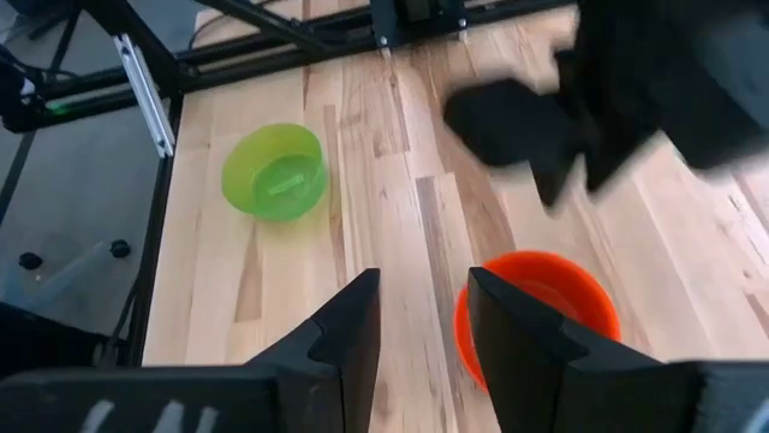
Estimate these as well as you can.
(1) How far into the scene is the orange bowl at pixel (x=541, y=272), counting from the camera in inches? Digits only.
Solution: 12.6
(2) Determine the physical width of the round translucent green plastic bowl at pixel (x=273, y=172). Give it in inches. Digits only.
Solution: 4.7
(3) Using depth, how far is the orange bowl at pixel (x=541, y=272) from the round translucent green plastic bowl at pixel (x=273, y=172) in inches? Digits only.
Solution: 12.9
